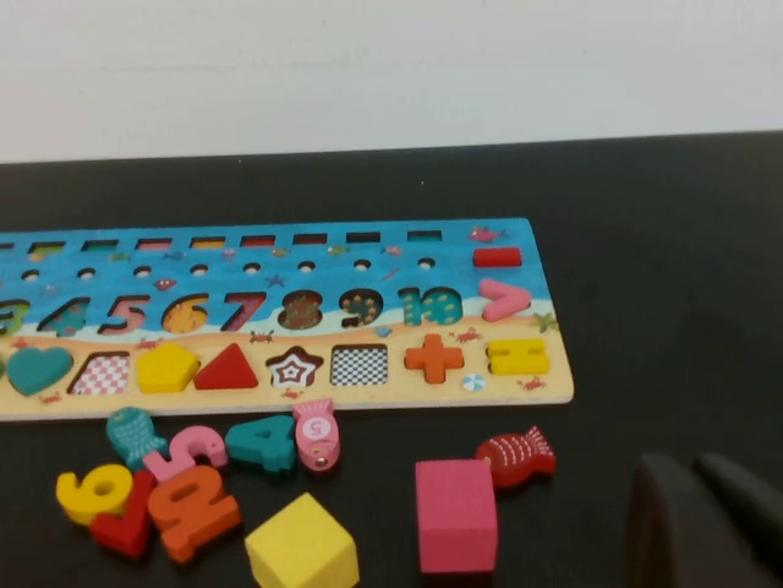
the yellow block at (x=169, y=366) distance to camera - 0.447 metres
the yellow block at (x=169, y=366) physical width - 0.036 metres
